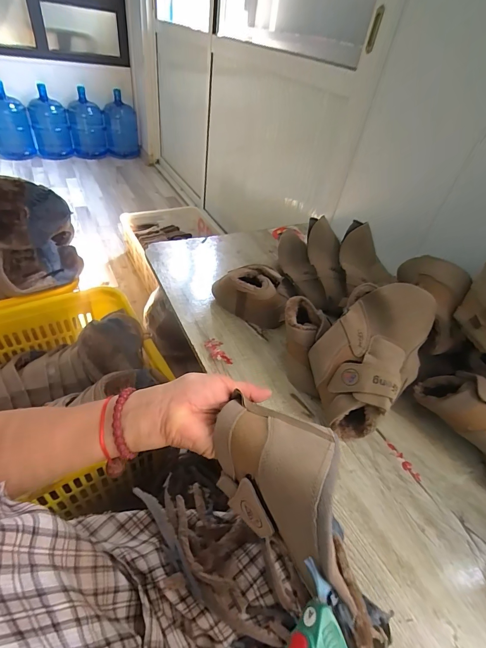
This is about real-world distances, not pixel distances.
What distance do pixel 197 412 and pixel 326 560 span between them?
0.502ft

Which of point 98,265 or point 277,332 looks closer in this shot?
point 277,332

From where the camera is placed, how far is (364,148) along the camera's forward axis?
1.012m

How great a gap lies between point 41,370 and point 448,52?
125.0 cm

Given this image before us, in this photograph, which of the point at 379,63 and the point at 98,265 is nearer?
the point at 379,63

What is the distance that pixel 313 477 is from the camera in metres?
0.240

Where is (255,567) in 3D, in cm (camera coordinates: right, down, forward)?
(1.5, 30.0, 40.3)

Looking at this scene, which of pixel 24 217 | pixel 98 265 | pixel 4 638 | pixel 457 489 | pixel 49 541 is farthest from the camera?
pixel 98 265

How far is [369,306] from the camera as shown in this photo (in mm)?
527

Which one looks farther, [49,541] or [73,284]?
[73,284]

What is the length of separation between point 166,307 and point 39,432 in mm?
843

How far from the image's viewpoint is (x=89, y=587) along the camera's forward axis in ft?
0.902

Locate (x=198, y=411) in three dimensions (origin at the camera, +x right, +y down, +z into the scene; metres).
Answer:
(-0.042, 0.083, 0.309)

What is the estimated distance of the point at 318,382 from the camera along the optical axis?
1.703 ft

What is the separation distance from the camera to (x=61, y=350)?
910mm

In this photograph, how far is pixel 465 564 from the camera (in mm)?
424

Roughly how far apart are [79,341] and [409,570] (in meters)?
0.851

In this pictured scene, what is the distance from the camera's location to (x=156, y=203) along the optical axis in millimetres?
2559

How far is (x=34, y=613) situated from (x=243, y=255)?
0.808 m

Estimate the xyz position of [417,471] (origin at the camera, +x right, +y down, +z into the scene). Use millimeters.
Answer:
(273, 231, 511)

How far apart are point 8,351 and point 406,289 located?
1001 millimetres

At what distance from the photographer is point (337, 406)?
50.1cm

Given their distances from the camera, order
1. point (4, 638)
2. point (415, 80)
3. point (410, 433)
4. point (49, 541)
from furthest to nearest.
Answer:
point (415, 80) > point (410, 433) > point (49, 541) > point (4, 638)
